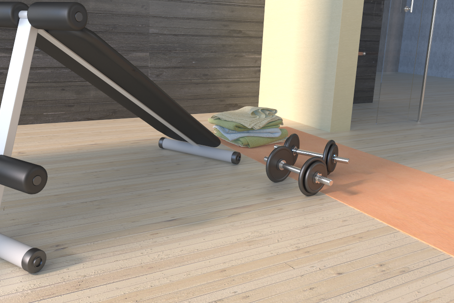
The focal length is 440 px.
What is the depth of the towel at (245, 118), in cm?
277.7
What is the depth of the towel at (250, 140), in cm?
281.3
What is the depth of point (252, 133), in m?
2.749
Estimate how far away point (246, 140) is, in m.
2.747
